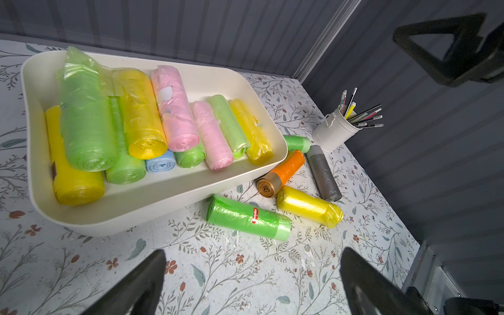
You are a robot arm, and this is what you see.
Would the left-right distance between the yellow roll located at (144, 134) and the green roll located at (233, 214) start shrinking if the yellow roll located at (144, 134) rolled toward the left of the picture?
A: no B: yes
Answer: A
Suppose the green roll located at (233, 214) gets packed so it sits right over the yellow roll located at (144, 134). In the photo, does the green roll located at (233, 214) move right or left?
A: left B: right
Answer: A
